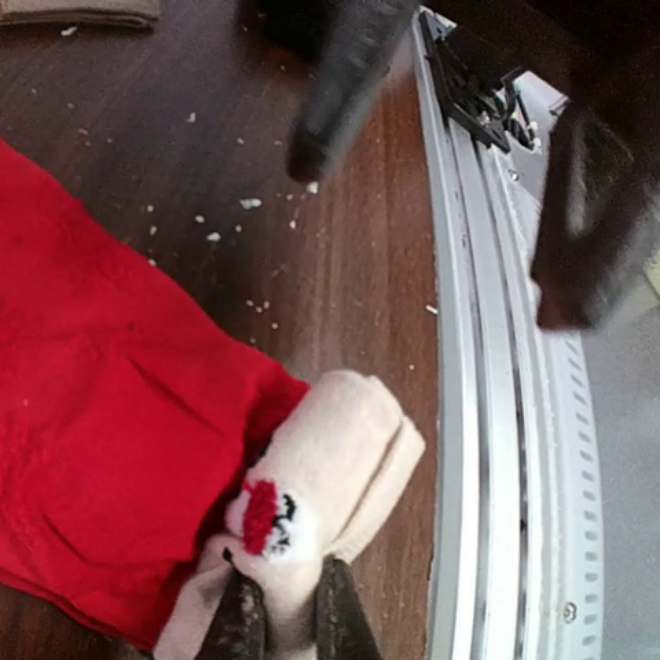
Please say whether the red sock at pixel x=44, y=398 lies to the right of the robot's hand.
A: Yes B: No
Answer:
B
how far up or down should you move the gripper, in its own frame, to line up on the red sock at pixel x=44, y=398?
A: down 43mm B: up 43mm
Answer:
B
